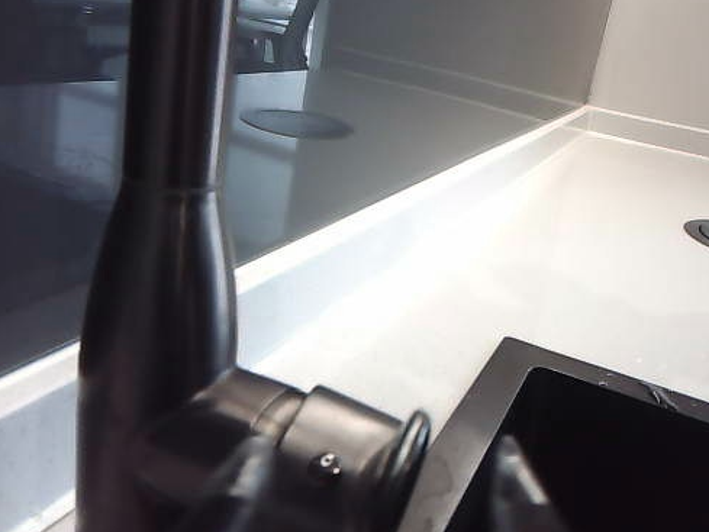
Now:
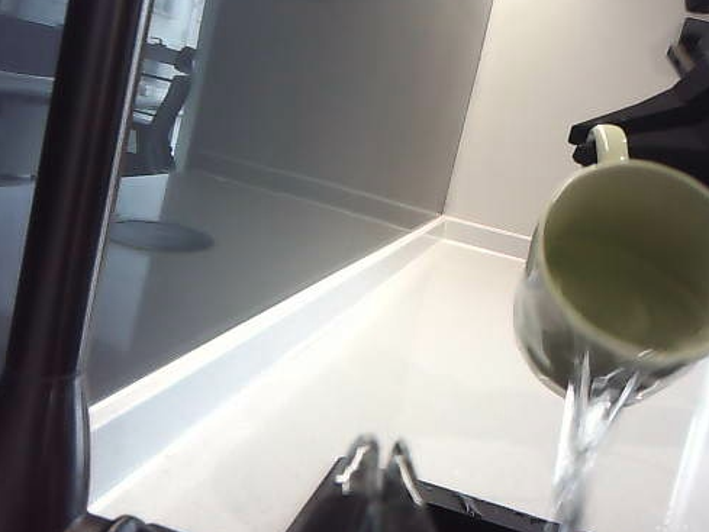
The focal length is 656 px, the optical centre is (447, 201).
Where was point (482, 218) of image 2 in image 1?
[630, 107]
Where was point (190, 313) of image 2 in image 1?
[337, 182]
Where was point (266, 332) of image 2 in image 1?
[414, 209]
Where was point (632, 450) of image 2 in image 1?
out of view
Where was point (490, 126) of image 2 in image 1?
[641, 2]
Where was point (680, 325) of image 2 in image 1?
out of view
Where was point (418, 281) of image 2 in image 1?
[564, 172]
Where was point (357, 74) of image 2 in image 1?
out of view
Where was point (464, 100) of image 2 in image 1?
out of view
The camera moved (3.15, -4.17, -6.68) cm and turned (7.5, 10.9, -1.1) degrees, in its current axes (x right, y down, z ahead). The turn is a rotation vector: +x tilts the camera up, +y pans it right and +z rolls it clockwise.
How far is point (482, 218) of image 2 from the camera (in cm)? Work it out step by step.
Same point in image 1: (630, 107)
Lens distortion: small
With the camera's turn undone = (630, 107) rotated by (-7.5, -10.9, 1.1) degrees = (500, 198)
Parallax in y = 198 − 218 = -20 px
Pixels from centre = 198 − 201 = -3 px
Depth = (focal length × move down − pixels from centre × move ahead) ÷ parallax = (656 × (-4.17) − (-3) × (-6.68)) ÷ (-20) = (-2735.52 − 20.04) ÷ (-20) = -2755.56 ÷ (-20) = 137.8 cm
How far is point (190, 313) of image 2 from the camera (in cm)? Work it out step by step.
Same point in image 1: (337, 182)
Lens distortion: small
With the camera's turn undone = (337, 182) rotated by (-7.5, -10.9, 1.1) degrees = (201, 266)
Parallax in y = 266 − 313 = -47 px
Pixels from centre = 266 − 201 = 65 px
Depth = (focal length × move down − pixels from centre × move ahead) ÷ parallax = (656 × (-4.17) − 65 × (-6.68)) ÷ (-47) = (-2735.52 − (-434.2)) ÷ (-47) = -2301.32 ÷ (-47) = 49.0 cm
